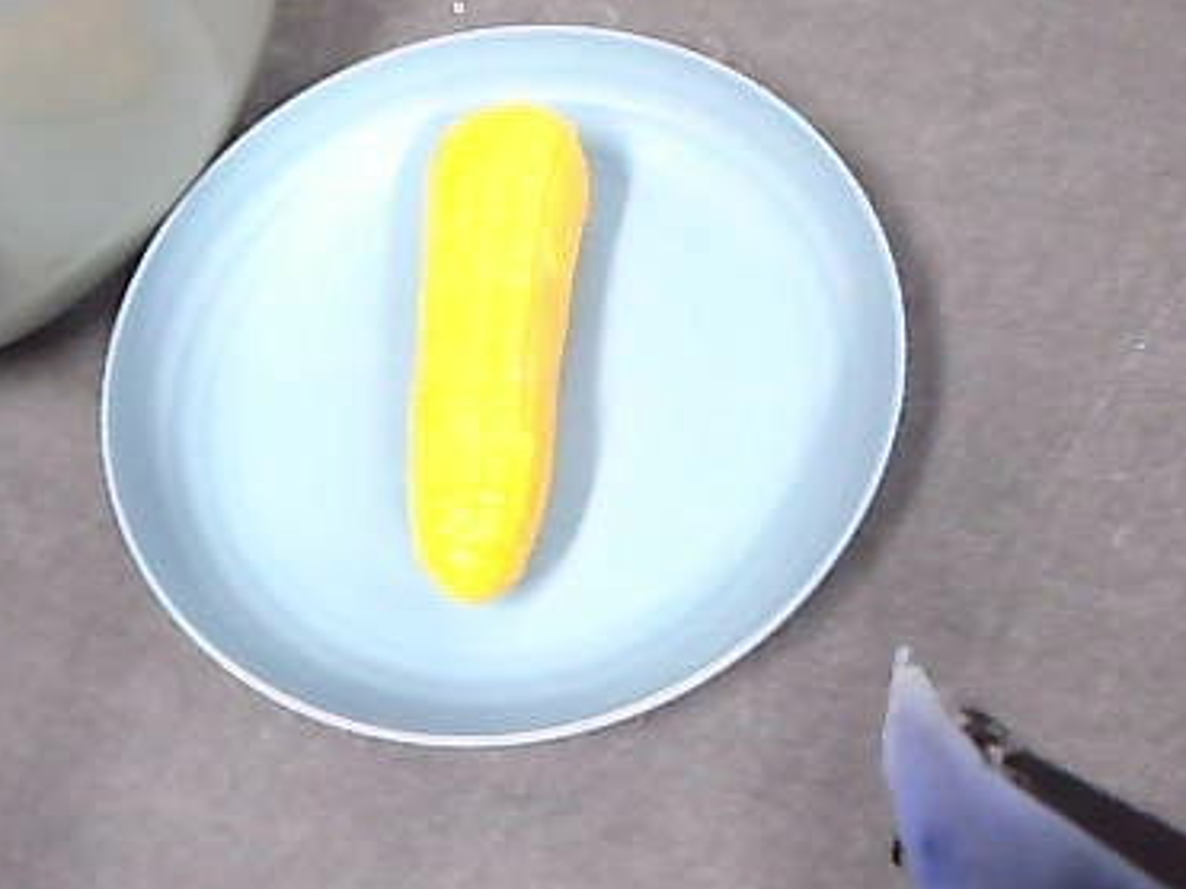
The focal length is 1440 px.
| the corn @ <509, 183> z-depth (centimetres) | 35.8 |
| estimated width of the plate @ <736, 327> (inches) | 7.8 |
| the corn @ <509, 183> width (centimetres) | 3.4 |
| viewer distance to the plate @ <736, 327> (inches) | 14.4 |
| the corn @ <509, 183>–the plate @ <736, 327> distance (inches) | 2.7 |
